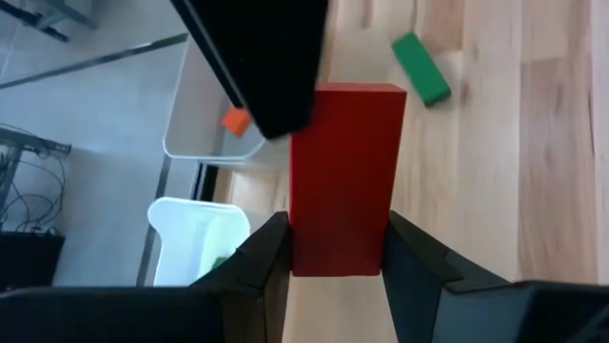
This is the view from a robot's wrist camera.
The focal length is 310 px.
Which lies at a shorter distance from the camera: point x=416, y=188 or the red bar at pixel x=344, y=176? the red bar at pixel x=344, y=176
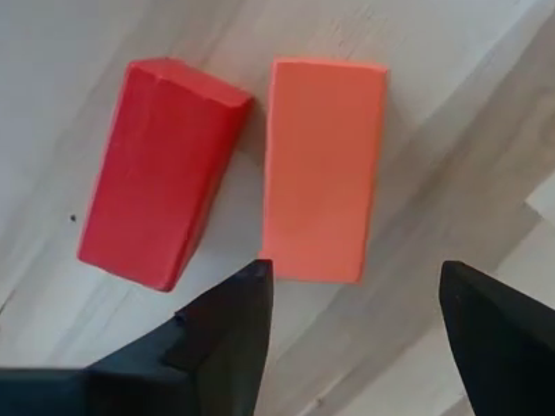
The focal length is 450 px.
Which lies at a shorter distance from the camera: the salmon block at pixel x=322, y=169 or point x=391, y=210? the salmon block at pixel x=322, y=169
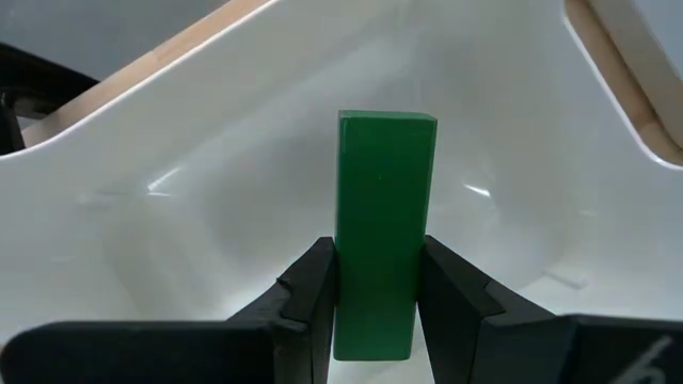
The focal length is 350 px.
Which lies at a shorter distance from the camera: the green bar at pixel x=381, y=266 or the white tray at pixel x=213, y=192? the green bar
